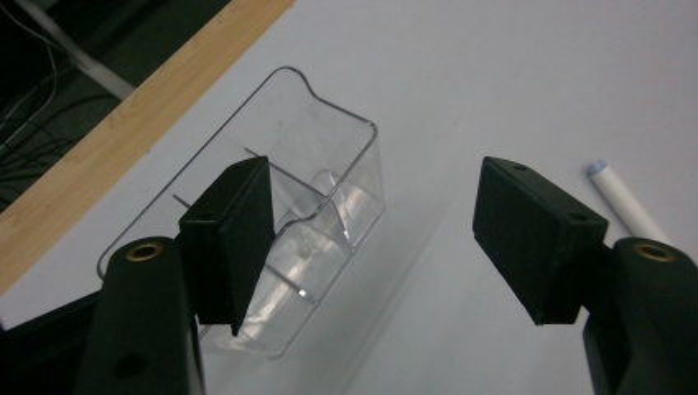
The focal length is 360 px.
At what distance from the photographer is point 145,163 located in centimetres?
31.3

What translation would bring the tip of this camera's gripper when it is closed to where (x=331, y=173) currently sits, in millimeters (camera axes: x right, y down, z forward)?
(-18, -14, 161)

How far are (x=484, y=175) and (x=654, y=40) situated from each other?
0.294m

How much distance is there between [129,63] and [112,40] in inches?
8.31

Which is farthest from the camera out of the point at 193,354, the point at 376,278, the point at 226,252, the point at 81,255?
the point at 81,255

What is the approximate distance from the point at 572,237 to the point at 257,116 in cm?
15.6

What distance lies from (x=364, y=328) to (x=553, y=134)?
0.194 meters

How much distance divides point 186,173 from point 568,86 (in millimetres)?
280

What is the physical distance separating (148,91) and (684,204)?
47.0cm

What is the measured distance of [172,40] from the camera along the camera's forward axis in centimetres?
149.6

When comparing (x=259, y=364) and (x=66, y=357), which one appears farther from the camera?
(x=259, y=364)

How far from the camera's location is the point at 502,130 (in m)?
0.268

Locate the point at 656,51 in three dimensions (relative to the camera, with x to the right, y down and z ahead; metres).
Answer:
(0.239, -0.114, 0.276)

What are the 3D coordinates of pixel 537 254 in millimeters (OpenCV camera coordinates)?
(43, 13, 80)

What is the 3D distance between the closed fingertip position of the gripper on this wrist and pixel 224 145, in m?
0.101

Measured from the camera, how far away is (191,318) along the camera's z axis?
6.2 centimetres

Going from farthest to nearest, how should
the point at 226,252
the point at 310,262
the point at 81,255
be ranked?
1. the point at 81,255
2. the point at 310,262
3. the point at 226,252

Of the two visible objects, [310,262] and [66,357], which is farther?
[310,262]

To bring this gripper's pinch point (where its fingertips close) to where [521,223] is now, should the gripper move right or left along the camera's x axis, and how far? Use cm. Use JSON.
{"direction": "right", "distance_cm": 3.7}

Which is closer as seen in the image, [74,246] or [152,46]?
[74,246]

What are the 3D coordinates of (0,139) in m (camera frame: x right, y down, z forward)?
(-1.413, -0.238, 1.441)

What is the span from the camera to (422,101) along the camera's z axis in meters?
0.294

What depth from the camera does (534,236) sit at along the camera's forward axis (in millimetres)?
82

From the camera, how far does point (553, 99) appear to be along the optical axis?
27.3cm

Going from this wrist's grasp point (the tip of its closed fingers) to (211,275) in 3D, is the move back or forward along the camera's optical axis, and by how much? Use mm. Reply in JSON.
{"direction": "back", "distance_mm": 31}

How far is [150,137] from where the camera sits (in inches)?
13.87

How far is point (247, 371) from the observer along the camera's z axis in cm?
22.5
